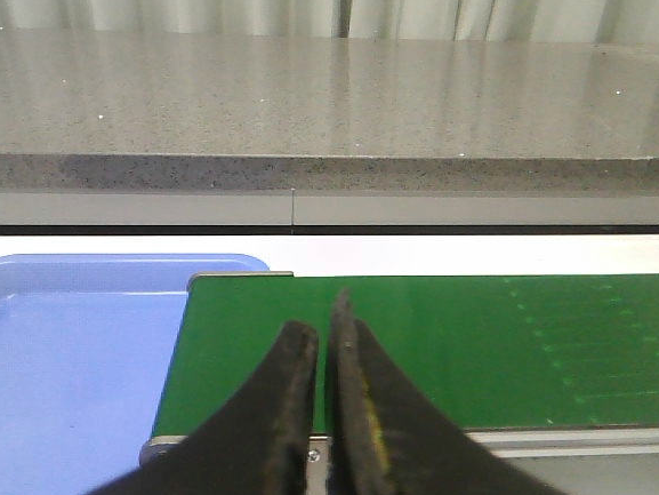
Compare the depth of the blue tray near x=63, y=367 and pixel x=476, y=24; which is closer to the camera?
[A] pixel x=476, y=24 [B] the blue tray near x=63, y=367
Answer:
B
Checking: how far is pixel x=77, y=120 from my camera right now?
[A] 328 mm [B] 641 mm [C] 168 mm
Answer:
B
Tell me the distance between the camera and pixel x=155, y=28.
[A] 4537 mm [B] 2222 mm [C] 1088 mm
Answer:
C
I need to know which is nearer the camera, pixel x=359, y=444 or pixel x=546, y=313.
[A] pixel x=359, y=444 [B] pixel x=546, y=313
Answer:
A
Is it pixel x=611, y=447 or pixel x=376, y=455 that's farther from the camera?
[A] pixel x=611, y=447 [B] pixel x=376, y=455
Answer:
A
How much is the distance from pixel x=359, y=444 to the blue tray near x=63, y=367?
[A] 896 mm [B] 1933 mm [C] 416 mm [D] 193 mm
Answer:
C
